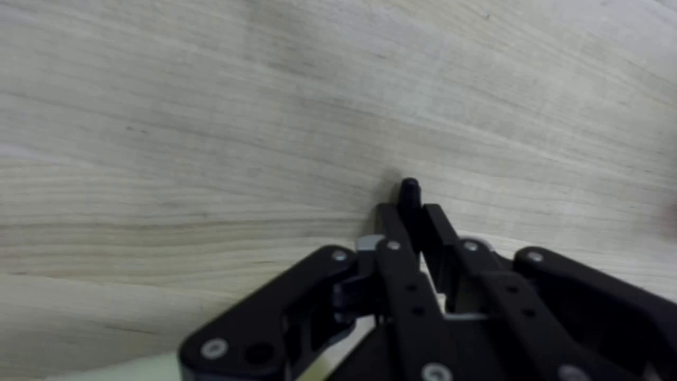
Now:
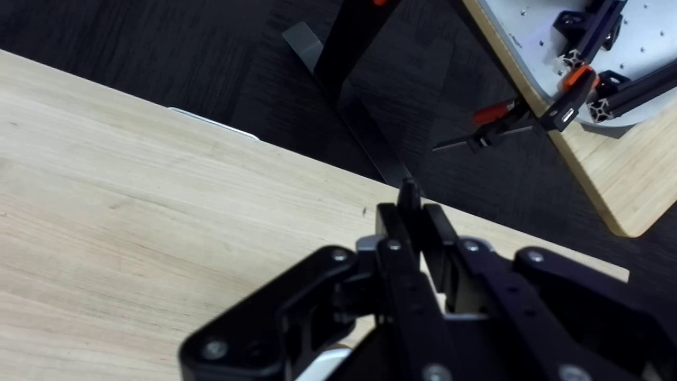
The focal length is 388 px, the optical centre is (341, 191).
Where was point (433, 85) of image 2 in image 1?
out of view
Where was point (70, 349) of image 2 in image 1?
[549, 202]
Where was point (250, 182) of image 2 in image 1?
out of view
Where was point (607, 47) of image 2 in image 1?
out of view
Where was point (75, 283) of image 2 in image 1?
[559, 116]
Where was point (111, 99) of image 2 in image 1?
out of view
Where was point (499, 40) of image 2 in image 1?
out of view
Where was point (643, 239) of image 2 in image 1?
out of view
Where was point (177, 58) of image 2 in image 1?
out of view
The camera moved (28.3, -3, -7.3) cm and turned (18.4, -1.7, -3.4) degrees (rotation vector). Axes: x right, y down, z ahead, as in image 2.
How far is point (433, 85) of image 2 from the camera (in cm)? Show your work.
Match in image 1: out of view, so can't triangulate
Estimated depth ≈ 127.5 cm
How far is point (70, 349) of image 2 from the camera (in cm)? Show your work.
Match in image 1: (549, 202)
Lens distortion: small
Without the rotation = (549, 202) rotated by (-18.4, 1.7, 3.4) degrees = (574, 348)
Disparity in x = 574 - 70 = 504 px
Pixels from centre = 574 - 341 = 233 px
Depth = (focal length × move right - pixels from centre × move ahead) / disparity = (388 × 28.3 - 233 × (-7.3)) / 504 = (10980.4 - (-1700.9)) / 504 = 12681.3 / 504 = 25.2 cm
